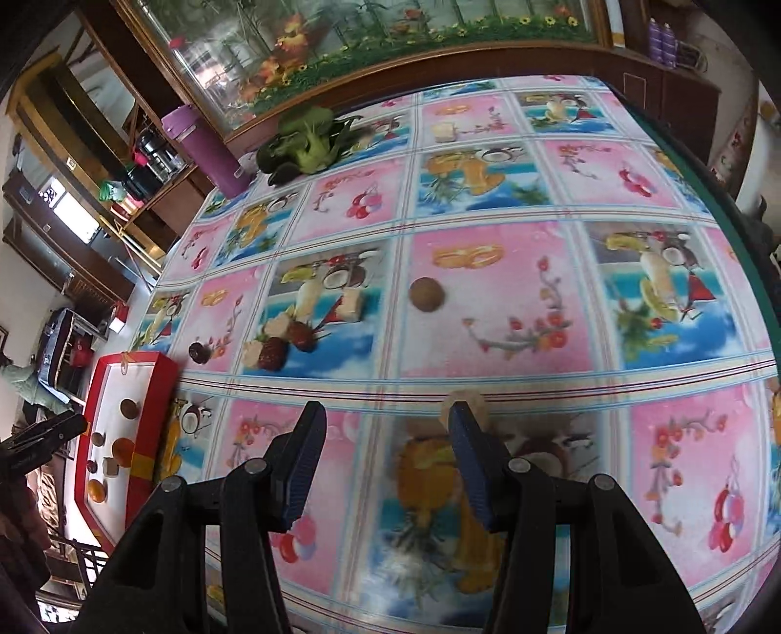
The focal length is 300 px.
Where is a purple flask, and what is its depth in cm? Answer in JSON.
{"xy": [185, 124], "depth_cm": 33.0}
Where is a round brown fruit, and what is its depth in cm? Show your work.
Position in the image: (427, 293)
Endpoints: (414, 281), (439, 307)
Span in the image = √((439 − 414)² + (307 − 281)²) = 36 px
True span ≈ 2.5 cm
Distance = focal length × true span / span in the image = 300 × 2.5 / 36 = 20.8 cm
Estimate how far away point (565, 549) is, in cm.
10.3
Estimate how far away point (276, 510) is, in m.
0.065
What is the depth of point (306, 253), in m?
0.288
